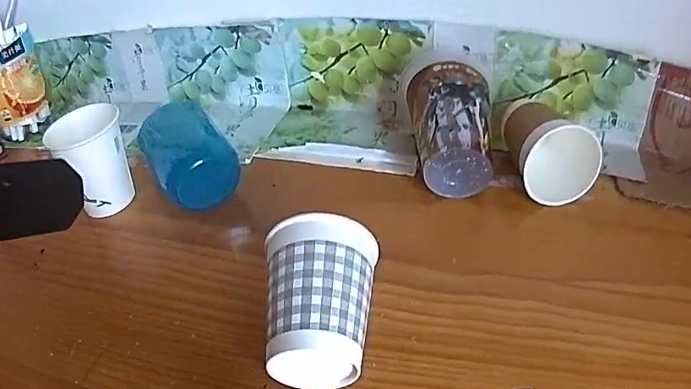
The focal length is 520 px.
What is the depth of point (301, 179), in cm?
46.3
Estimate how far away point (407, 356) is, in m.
0.32
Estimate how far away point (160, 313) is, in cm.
36.3
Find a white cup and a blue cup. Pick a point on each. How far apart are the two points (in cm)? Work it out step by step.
White cup: pixel (89, 139), depth ≈ 38.9 cm
Blue cup: pixel (193, 162), depth ≈ 40.6 cm
Offset in the image plane ≈ 8.9 cm
Depth offset = 40.6 - 38.9 = 1.7 cm
Total distance = sqrt(offset in the image plane^2 + depth offset^2) = sqrt(8.9^2 + 1.7^2) = 9.1 cm
